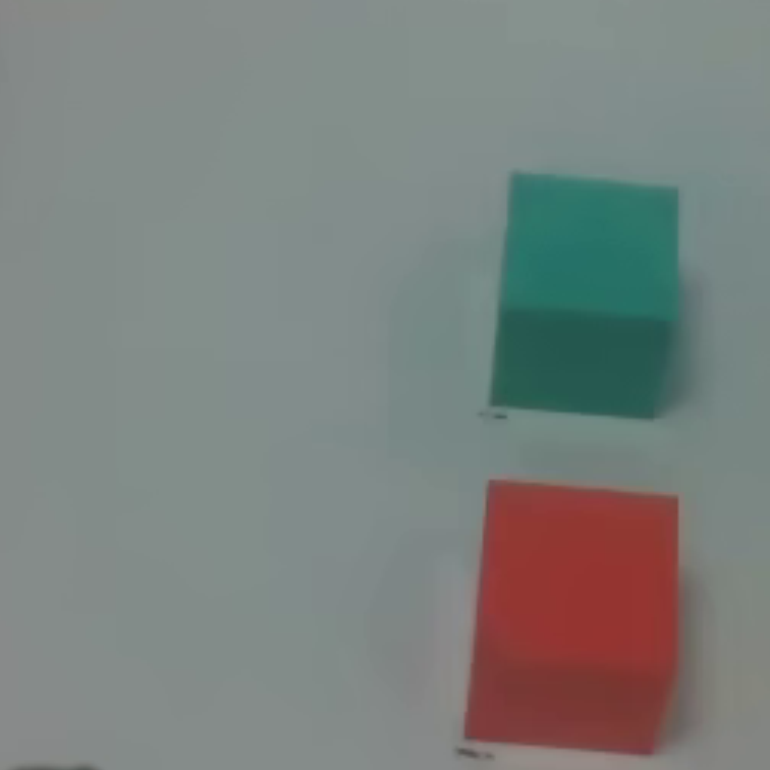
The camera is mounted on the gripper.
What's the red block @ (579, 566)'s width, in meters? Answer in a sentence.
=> That'd be about 0.040 metres.
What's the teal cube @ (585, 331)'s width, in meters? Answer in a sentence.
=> That'd be about 0.039 metres.
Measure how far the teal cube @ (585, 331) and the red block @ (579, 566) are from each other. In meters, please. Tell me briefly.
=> Roughly 0.067 metres.
